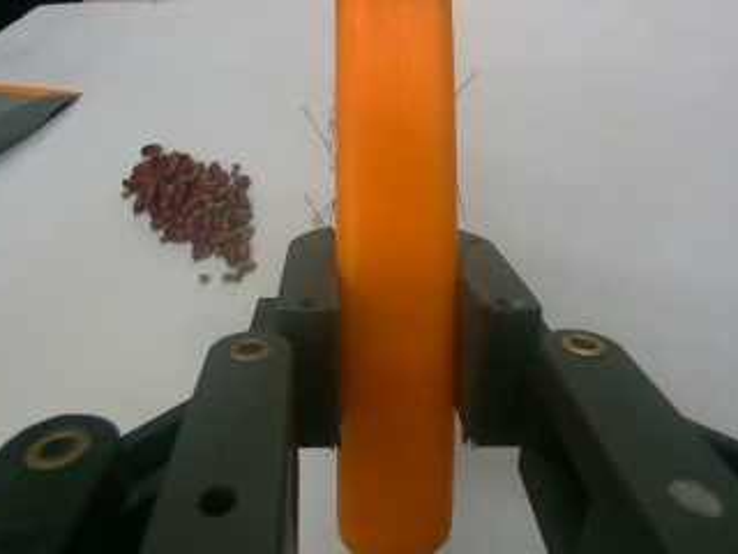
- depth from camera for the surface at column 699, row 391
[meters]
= 0.165
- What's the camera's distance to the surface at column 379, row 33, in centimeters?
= 7.5
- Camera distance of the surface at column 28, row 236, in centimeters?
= 29.9
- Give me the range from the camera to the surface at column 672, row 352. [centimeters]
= 17.5
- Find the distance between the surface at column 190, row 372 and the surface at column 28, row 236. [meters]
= 0.172
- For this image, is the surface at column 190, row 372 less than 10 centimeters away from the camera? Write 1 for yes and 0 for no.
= 0
